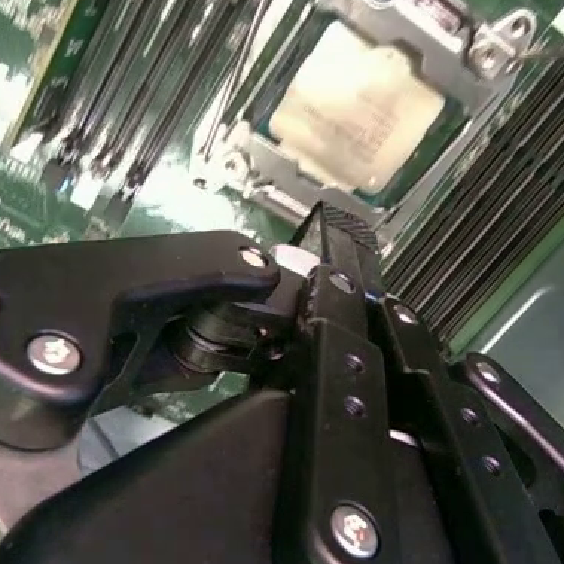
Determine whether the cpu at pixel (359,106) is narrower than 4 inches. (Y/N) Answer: Y.
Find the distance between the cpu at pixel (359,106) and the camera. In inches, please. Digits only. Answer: 7.1
